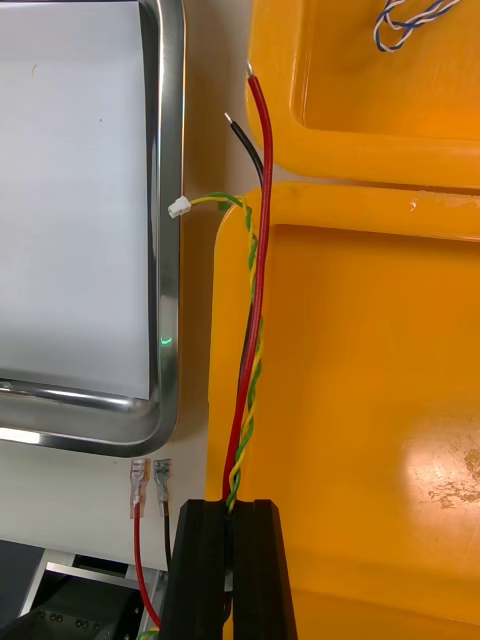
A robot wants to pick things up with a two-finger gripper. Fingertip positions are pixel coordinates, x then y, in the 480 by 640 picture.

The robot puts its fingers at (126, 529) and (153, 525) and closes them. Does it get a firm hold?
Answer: Yes

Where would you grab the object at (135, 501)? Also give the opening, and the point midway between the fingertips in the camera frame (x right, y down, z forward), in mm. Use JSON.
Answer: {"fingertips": [[122, 520], [156, 524]], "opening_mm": 26, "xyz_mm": [-68, 149, 288]}

